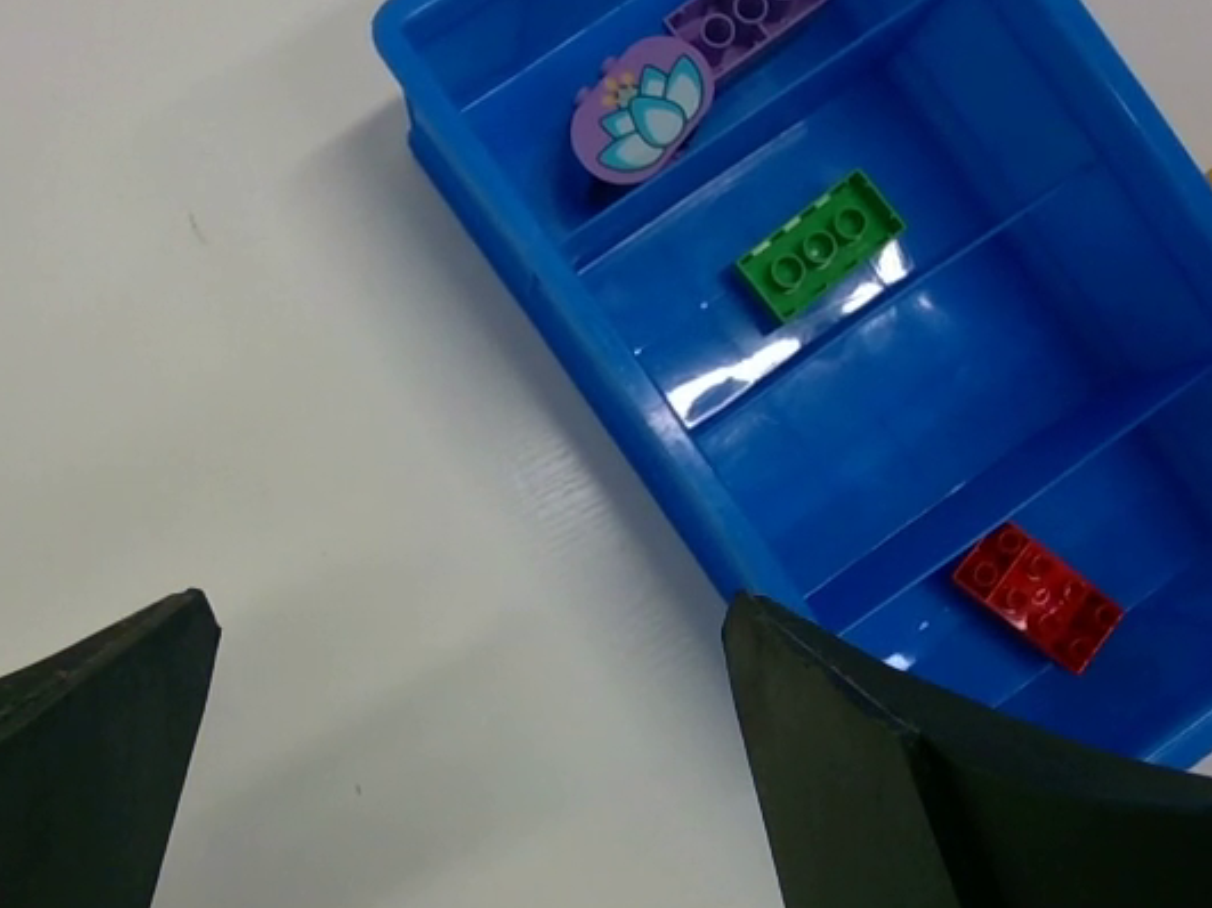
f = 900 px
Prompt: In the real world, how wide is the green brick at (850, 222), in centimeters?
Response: 3.1 cm

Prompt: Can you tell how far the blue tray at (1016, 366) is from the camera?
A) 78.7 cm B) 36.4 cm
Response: B

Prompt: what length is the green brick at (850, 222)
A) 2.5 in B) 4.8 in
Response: A

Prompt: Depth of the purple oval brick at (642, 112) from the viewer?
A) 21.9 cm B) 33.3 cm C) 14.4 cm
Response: B

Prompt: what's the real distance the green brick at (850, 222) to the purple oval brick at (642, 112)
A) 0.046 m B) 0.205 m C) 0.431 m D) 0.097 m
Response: D

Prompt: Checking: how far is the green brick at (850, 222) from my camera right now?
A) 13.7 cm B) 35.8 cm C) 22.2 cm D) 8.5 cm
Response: B

